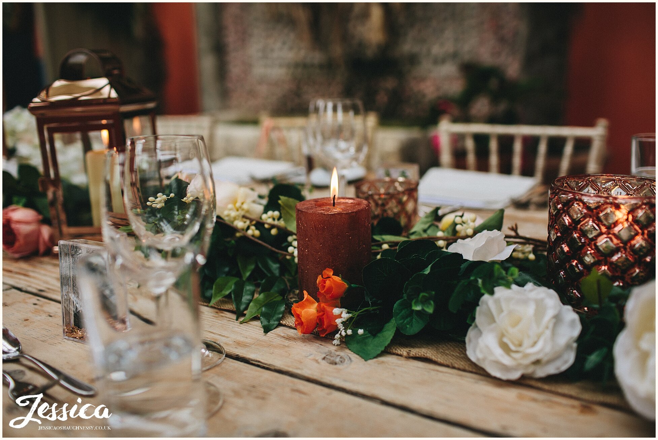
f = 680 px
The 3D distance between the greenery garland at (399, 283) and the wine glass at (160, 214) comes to 22.5 centimetres.
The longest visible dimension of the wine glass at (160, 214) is 23.8 centimetres.
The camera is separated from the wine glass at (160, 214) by 59.0 centimetres.
